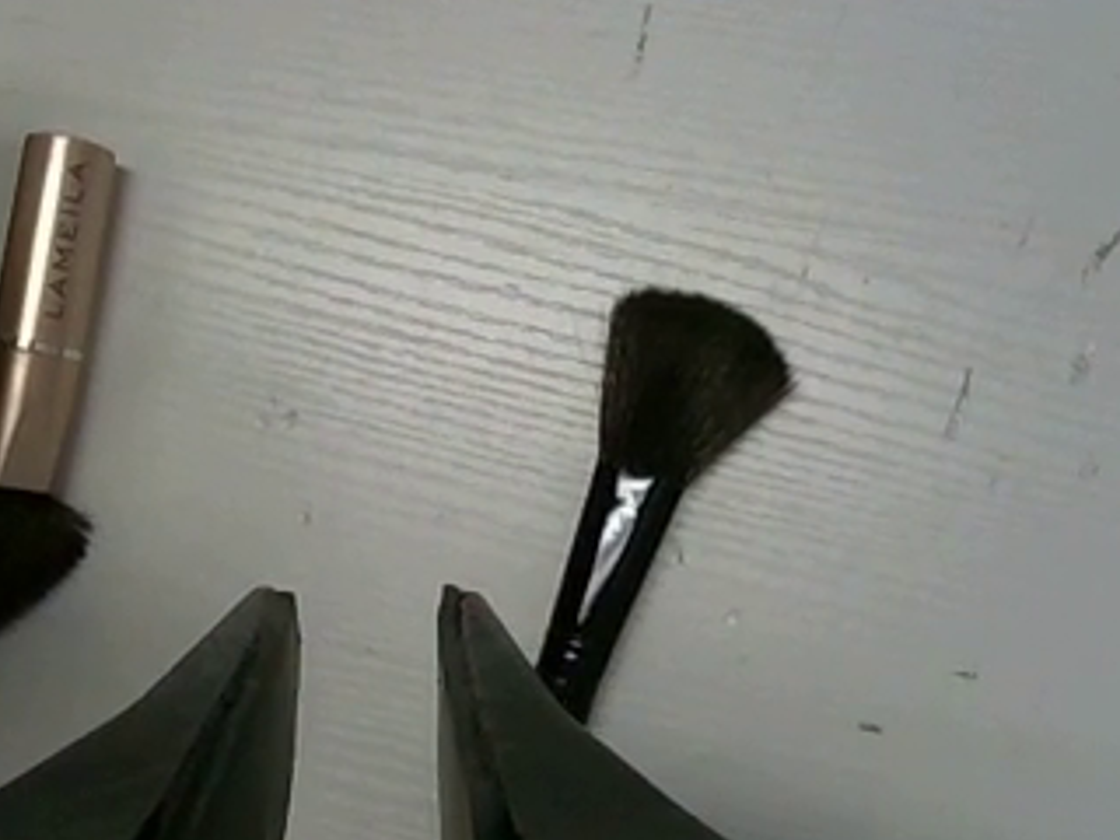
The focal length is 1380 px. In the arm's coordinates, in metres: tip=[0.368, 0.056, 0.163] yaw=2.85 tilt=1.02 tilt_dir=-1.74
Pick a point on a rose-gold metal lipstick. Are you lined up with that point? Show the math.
Rose-gold metal lipstick: at (68, 180)
Going straight down, the gripper lands at: (532, 631)
Gap right in the picture: about -0.100 m
Gap up in the picture: about 0.099 m
Picture right, in the arm's axes = (cos(yaw), sin(yaw)) = (cos(2.85), sin(2.85)) = (-0.958, 0.287)
Picture up, in the arm's axes = (-sin(yaw), cos(yaw)) = (-0.287, -0.958)
Move = gap right * picture right + gap up * picture up = -0.100 * (-0.958, 0.287) + 0.099 * (-0.287, -0.958) = (0.067, -0.124) m
New position = tip + move = (0.368, 0.056) + (0.067, -0.124) = (0.435, -0.068) m
Distance to move = sqrt(0.067^2 + (-0.124)^2) = 0.141 m
Lined up (within 0.02 m)? 0.141 >= 0.02, so no
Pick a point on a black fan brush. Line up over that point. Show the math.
Black fan brush: at (691, 372)
Going straight down, the gripper lands at: (532, 631)
Gap right in the picture: about 0.035 m
Gap up in the picture: about 0.053 m
Picture right, in the arm's axes = (cos(yaw), sin(yaw)) = (cos(2.85), sin(2.85)) = (-0.958, 0.287)
Picture up, in the arm's axes = (-sin(yaw), cos(yaw)) = (-0.287, -0.958)
Move = gap right * picture right + gap up * picture up = 0.035 * (-0.958, 0.287) + 0.053 * (-0.287, -0.958) = (-0.049, -0.041) m
New position = tip + move = (0.368, 0.056) + (-0.049, -0.041) = (0.319, 0.015) m
Distance to move = sqrt((-0.049)^2 + (-0.041)^2) = 0.064 m
Already lined up (within 0.02 m)? 0.064 >= 0.02, so no
